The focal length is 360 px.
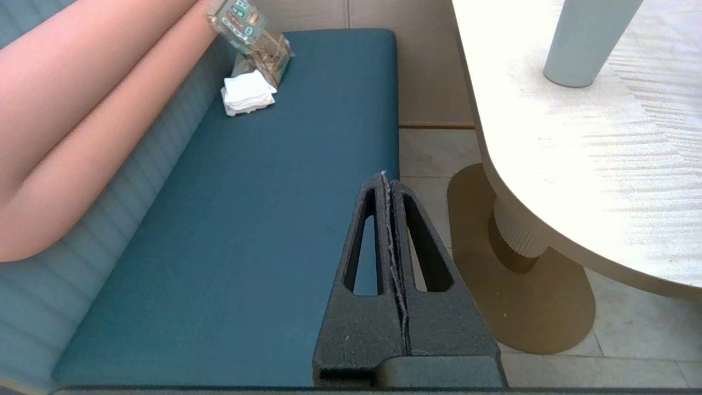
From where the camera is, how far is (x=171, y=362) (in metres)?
0.52

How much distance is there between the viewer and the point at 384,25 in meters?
1.30

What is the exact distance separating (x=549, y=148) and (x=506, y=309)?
78.1 centimetres

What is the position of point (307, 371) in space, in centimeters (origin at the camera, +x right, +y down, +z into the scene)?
(-6.2, 24.0, 50.7)

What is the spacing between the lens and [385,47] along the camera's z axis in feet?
3.79

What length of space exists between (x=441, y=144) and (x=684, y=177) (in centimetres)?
122.4

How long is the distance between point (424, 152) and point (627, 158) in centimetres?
116.9

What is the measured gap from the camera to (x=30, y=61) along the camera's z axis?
465 millimetres

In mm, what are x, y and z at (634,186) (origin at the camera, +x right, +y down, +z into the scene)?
(267, -15, 336)

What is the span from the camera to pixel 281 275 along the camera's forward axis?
1.996 feet

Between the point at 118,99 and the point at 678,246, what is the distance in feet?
2.46

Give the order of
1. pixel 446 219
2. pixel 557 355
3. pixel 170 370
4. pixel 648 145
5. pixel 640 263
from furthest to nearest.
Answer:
pixel 446 219 → pixel 557 355 → pixel 170 370 → pixel 648 145 → pixel 640 263

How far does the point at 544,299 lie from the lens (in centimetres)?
103.9

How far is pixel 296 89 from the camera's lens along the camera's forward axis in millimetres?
1001

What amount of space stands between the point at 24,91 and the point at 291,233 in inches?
16.54

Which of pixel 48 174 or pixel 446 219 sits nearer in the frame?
pixel 48 174

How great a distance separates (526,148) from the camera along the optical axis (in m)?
0.38

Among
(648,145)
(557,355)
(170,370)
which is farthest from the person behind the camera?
(557,355)

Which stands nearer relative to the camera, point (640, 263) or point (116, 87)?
point (640, 263)

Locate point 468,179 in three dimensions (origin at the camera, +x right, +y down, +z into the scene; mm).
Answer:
(445, -89, 1375)

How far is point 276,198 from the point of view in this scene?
0.73m

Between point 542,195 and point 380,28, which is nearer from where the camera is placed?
point 542,195

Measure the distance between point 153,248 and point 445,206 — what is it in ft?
3.17
